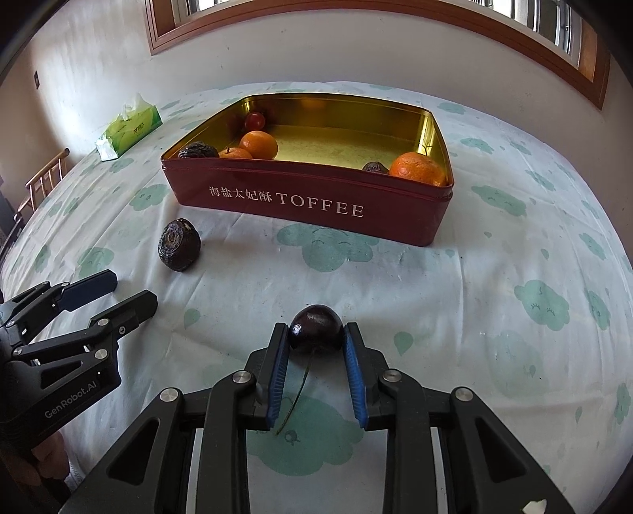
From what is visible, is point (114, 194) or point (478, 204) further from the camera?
point (114, 194)

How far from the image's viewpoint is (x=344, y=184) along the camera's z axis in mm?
141

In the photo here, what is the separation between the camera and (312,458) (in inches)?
3.64

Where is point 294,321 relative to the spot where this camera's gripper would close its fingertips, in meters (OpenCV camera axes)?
(-0.011, -0.011, -0.013)

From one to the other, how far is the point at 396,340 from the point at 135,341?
0.166 m

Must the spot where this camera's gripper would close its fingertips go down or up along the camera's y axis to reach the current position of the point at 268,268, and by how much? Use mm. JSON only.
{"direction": "up", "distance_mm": 37}

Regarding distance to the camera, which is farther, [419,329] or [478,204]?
[478,204]

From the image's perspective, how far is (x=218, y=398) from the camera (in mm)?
65

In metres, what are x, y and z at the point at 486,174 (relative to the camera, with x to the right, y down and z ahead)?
(0.203, -0.112, 0.222)

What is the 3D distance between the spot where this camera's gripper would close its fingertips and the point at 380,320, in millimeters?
37

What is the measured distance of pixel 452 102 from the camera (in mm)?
378

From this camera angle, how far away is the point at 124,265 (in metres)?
0.165

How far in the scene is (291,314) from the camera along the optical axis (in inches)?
5.44

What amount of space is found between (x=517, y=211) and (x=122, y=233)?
408 mm

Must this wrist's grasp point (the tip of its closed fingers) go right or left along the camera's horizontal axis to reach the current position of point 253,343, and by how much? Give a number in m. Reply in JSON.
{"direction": "left", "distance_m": 0.036}

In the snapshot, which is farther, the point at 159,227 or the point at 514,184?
the point at 514,184

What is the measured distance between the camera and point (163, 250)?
0.149m

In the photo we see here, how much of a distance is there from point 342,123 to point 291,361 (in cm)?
27.6

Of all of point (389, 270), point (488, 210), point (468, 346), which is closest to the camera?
point (468, 346)

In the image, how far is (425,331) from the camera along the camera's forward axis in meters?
0.127

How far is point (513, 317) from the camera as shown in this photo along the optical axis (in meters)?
0.125

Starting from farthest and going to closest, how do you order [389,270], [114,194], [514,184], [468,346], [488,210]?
1. [114,194]
2. [514,184]
3. [488,210]
4. [389,270]
5. [468,346]

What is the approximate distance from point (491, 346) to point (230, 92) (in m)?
0.671

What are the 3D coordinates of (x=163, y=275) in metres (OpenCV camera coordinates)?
(-0.114, 0.005, 0.157)

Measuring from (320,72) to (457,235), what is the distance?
636mm

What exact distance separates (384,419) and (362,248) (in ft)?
0.382

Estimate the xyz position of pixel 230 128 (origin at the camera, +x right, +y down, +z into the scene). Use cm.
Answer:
(-10.6, -17.5, 25.4)
